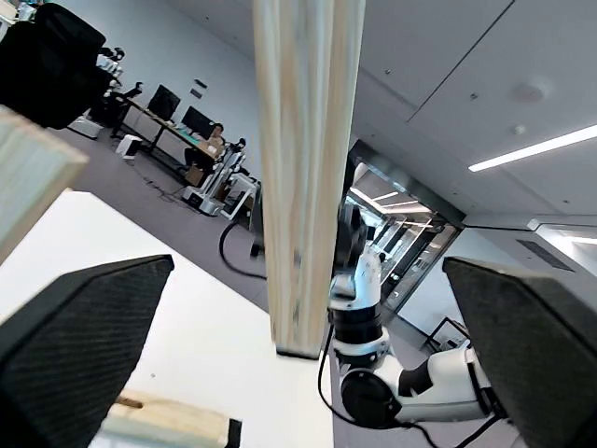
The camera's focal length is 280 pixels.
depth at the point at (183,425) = 313 mm
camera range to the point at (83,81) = 1245 mm
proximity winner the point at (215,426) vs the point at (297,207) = the point at (297,207)
